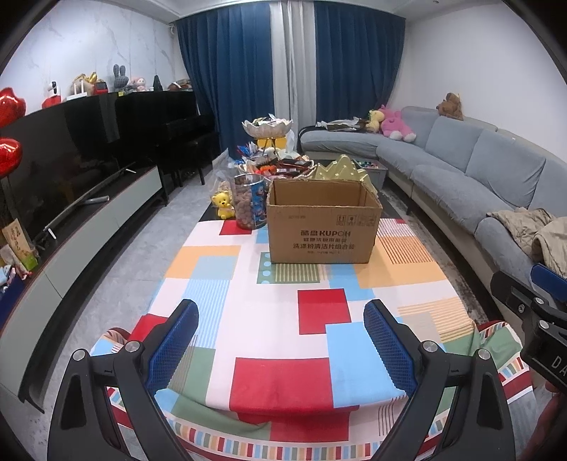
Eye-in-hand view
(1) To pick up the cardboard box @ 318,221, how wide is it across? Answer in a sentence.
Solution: Side to side, the width of the cardboard box @ 318,221 is about 22.7 centimeters.
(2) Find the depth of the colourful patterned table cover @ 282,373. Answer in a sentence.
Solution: From where the picture was taken, the colourful patterned table cover @ 282,373 is about 29.1 centimeters away.
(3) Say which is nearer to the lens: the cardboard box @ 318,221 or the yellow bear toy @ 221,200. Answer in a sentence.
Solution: Comparing the cardboard box @ 318,221 with the yellow bear toy @ 221,200, the nearer to the camera is the cardboard box.
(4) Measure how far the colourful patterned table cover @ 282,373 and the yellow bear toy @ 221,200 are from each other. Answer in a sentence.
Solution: distance from the colourful patterned table cover @ 282,373 to the yellow bear toy @ 221,200 is roughly 52.6 centimeters
